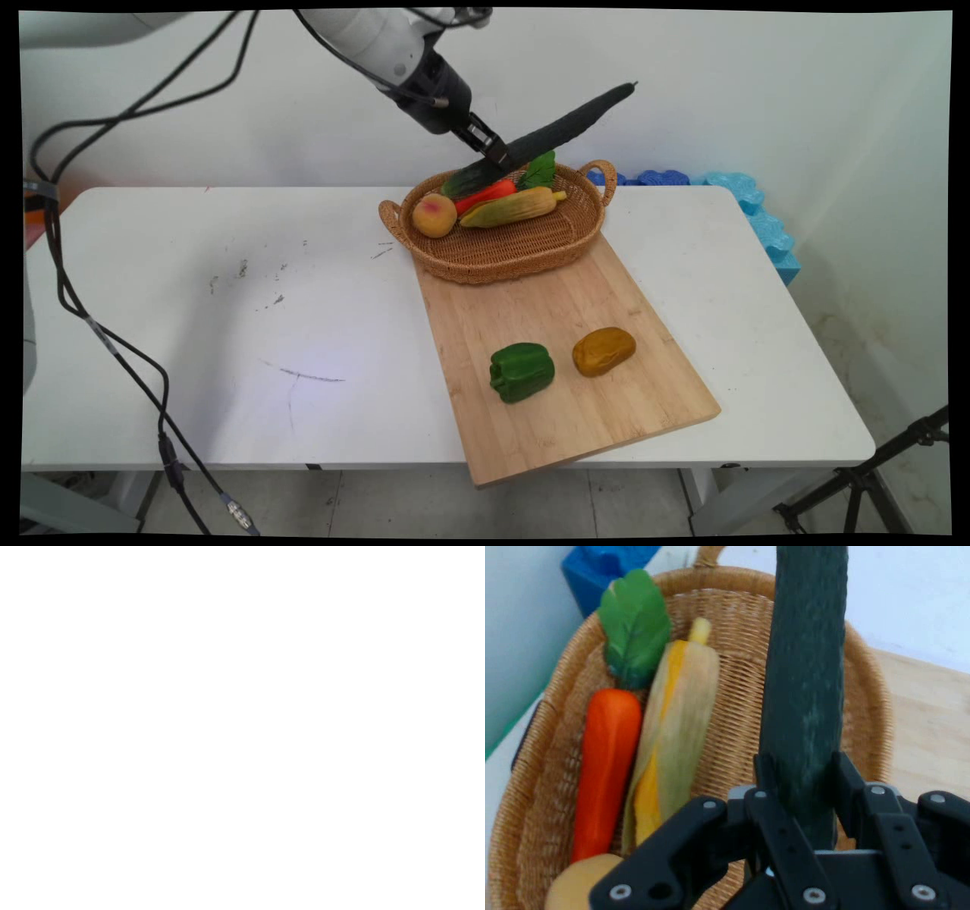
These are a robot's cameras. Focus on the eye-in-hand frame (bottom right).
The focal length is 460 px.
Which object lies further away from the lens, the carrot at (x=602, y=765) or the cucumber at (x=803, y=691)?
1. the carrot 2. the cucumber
1.
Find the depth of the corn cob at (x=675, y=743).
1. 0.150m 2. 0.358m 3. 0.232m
2.
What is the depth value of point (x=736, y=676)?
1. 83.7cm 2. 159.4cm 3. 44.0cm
3.
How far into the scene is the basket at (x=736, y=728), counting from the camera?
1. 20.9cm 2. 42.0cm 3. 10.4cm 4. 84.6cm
2.
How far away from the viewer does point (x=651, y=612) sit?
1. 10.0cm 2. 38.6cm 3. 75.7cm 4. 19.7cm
2.
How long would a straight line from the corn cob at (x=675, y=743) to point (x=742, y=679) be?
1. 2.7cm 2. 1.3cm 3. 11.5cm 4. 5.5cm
3.
